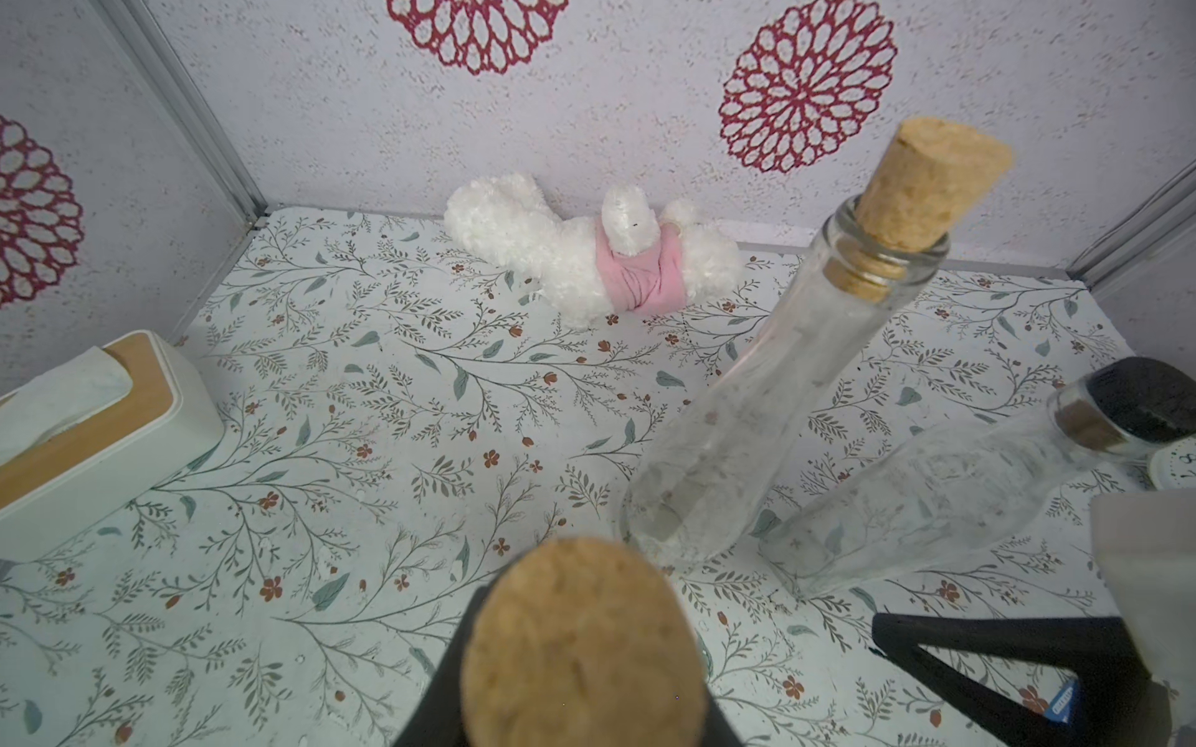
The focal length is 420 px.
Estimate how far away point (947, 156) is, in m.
0.094
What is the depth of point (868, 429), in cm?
43.0
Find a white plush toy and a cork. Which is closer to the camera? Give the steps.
White plush toy: pixel (620, 263), depth: about 41.4 cm
Cork: pixel (628, 667), depth: about 5.6 cm
Compare the depths: 5.6 < 41.4
Closer to the camera: cork
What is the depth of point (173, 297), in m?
0.523
